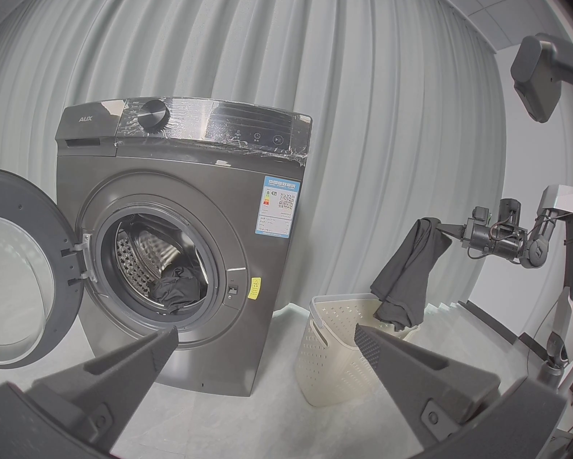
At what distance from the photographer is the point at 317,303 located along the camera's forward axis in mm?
653

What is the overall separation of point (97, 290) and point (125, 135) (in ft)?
1.328

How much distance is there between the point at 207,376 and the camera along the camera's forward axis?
44.0 cm

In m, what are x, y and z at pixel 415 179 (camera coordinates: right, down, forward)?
(0.807, -0.311, 1.044)

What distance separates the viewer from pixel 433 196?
1.025 meters

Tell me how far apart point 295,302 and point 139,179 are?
3.459 ft

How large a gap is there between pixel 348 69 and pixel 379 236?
3.117ft

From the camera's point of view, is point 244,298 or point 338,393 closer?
point 244,298

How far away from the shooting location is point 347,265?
1074 millimetres

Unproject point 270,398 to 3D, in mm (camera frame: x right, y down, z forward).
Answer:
(-38, 603, 524)

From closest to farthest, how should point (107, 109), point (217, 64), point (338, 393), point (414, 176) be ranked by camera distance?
point (107, 109), point (338, 393), point (217, 64), point (414, 176)

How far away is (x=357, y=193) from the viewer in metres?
0.998

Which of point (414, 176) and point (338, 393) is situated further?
point (414, 176)

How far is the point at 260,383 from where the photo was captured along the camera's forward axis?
1.899 ft

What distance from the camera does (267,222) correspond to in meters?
0.355

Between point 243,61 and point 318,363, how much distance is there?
123.8cm

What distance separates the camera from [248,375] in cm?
46.1

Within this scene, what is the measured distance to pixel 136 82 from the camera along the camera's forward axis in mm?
604

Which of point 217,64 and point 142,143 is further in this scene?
point 217,64

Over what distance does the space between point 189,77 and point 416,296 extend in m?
1.177

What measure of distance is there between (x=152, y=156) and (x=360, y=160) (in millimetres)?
886

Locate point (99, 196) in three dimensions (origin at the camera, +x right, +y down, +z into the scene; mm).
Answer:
(-399, -76, 285)

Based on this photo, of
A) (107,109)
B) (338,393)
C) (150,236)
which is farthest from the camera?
(150,236)
